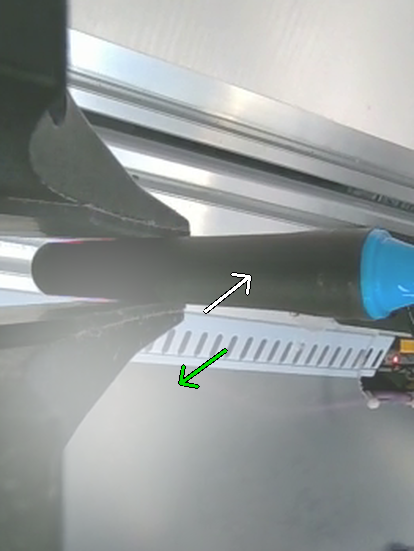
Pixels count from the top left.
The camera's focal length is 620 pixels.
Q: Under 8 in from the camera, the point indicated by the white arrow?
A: Yes.
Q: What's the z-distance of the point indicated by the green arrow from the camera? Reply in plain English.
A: The point indicated by the green arrow is at a depth of 15.9 in.
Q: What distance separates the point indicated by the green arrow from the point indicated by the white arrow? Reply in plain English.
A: The point indicated by the white arrow lies at a distance from the point indicated by the green arrow of about 11.9 in.
